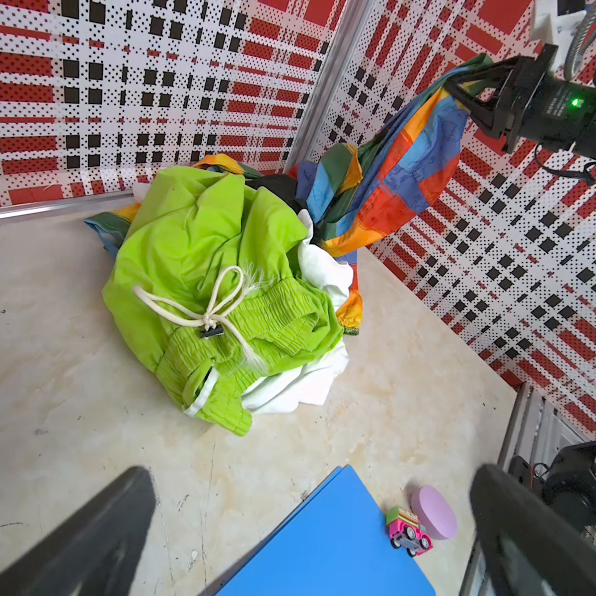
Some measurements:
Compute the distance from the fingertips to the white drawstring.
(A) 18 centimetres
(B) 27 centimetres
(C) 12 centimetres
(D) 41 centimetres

B

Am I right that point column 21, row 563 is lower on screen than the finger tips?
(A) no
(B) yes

B

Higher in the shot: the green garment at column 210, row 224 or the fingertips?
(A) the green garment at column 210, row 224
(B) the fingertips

A

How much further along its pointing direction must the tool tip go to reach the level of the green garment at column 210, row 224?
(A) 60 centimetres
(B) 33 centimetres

B

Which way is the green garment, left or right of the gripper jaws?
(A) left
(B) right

A

